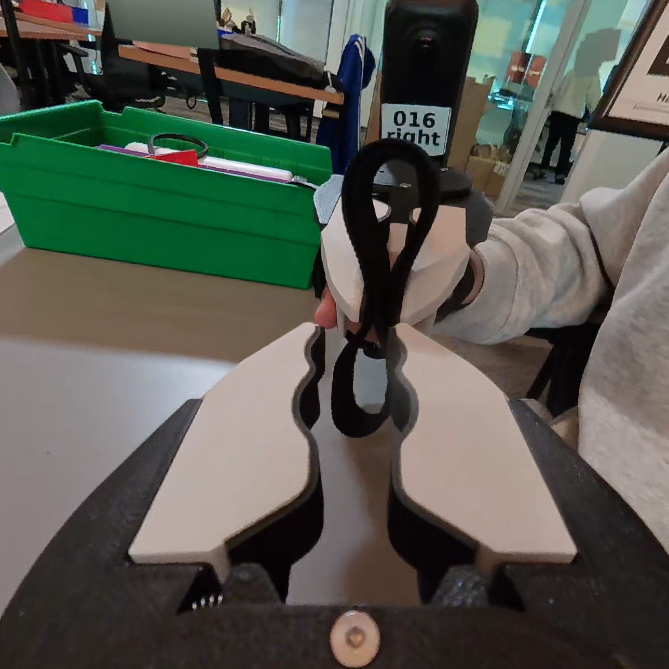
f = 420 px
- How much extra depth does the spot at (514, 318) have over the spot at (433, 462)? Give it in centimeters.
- 28.2 cm.
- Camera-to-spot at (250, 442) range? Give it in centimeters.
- 8.3 cm.
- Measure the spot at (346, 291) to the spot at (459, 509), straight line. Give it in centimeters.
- 10.8 cm.
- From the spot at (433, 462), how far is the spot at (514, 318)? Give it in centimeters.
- 31.7 cm.
